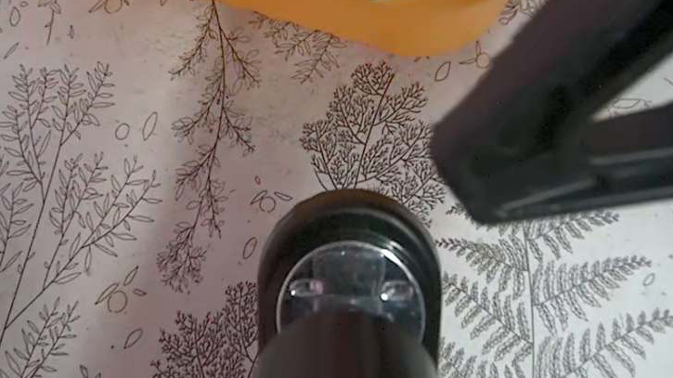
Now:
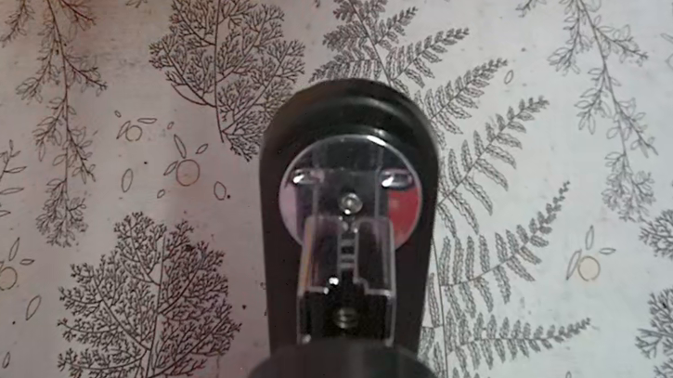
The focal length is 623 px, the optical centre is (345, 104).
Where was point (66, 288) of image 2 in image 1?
[167, 332]
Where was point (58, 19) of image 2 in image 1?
[227, 71]
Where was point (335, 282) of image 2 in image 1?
moved
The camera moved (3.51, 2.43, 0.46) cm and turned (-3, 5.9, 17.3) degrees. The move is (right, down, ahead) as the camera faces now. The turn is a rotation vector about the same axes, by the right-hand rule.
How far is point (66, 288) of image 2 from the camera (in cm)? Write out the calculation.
Same point in image 1: (167, 332)
Lens distortion: small, but non-square pixels can throw off triangulation
Estimated depth ≈ 22.1 cm
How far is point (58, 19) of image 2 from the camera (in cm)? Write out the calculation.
Same point in image 1: (227, 71)
Lens distortion: small
Without the rotation = (227, 71) rotated by (3, -5.9, -17.3) degrees = (150, 85)
Shift in x = 150 - 58 = 92 px
Pixels from centre = 150 - 345 = -195 px
Depth = (focal length · move right - pixels from centre · move ahead) / shift = (623 · 3.51 - (-195) · 0.46) / 92 = (2186.73 - (-89.7)) / 92 = 2276.43 / 92 = 24.7 cm
